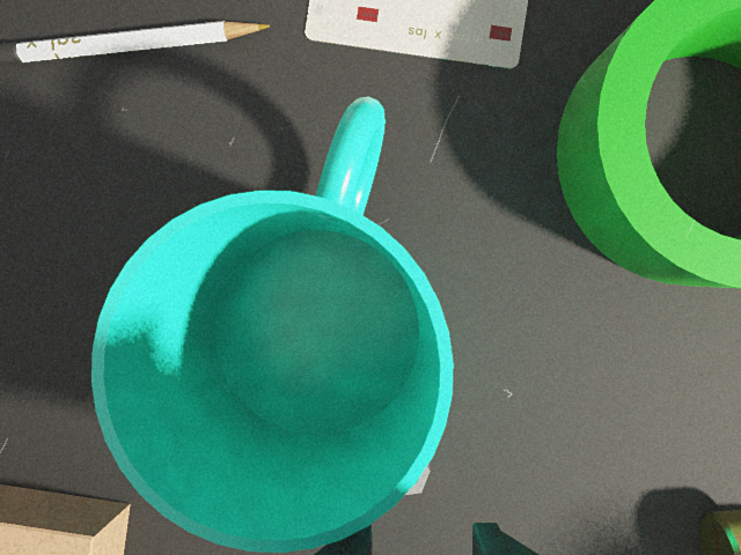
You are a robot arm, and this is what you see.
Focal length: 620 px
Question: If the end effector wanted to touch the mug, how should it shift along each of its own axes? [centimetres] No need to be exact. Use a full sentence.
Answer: Reaching the mug means the fingers travel 5 centimeters left, 4 centimeters up and 8 centimeters forward.

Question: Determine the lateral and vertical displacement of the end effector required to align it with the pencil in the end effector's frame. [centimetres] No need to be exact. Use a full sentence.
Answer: Aligning the claw with the pencil in the gripper's own frame takes 11 centimeters left and 17 centimeters up.

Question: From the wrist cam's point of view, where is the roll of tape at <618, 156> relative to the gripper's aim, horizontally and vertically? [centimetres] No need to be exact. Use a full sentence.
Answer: The in-plane displacement between the gripper axis and the roll of tape amounts to 7 centimeters right and 11 centimeters up.

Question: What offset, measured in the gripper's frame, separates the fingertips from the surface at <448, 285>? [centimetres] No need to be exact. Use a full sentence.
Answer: Your fingertips get to the surface at <448, 285> if you move the hand 2 centimeters right, 7 centimeters up and 9 centimeters forward.

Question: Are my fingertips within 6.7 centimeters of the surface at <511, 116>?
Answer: no

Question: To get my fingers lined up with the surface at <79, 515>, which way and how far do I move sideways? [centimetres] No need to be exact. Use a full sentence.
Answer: The off-center distance of the surface at <79, 515> from the gripper centerline is 13 centimeters left.

